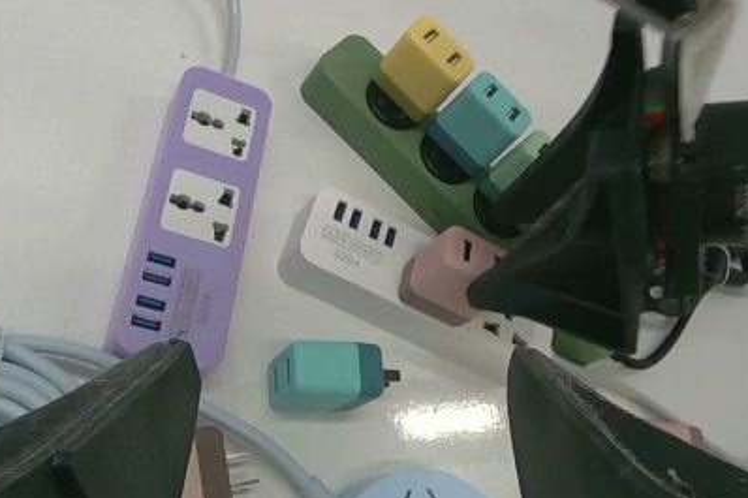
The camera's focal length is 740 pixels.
how far r the fingers from the teal plug seen at column 316, row 376
Use mm. -> About 189 mm
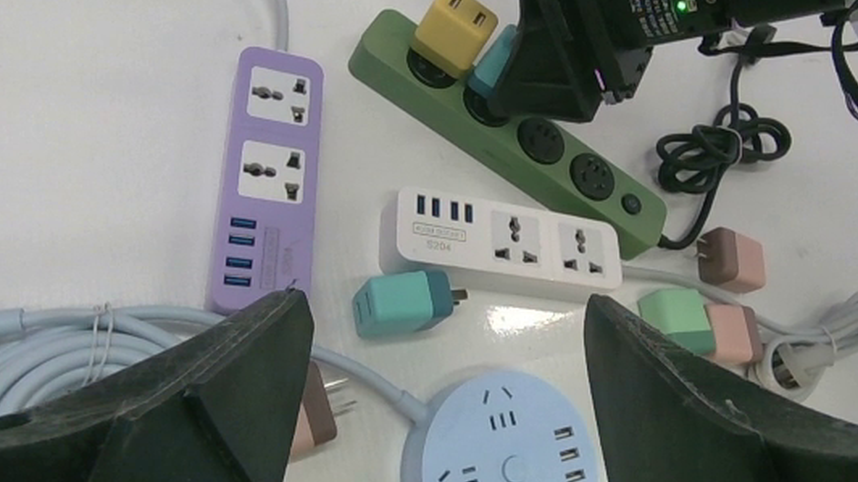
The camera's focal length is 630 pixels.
how far r the fingers from the round blue socket seen at column 499, row 465
Use mm. -> About 215 mm
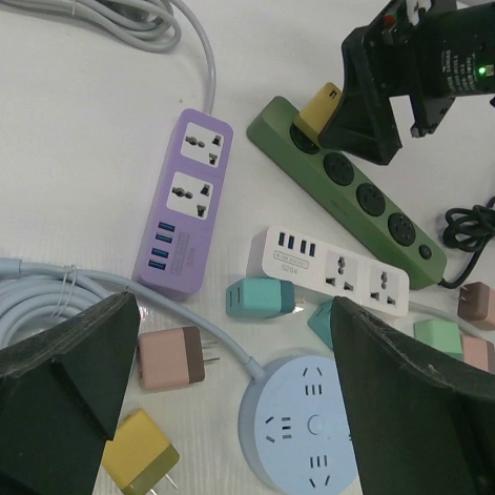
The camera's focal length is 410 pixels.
how far r the fingers from the teal plug seen at column 252, row 298
Use mm. -> About 168 mm
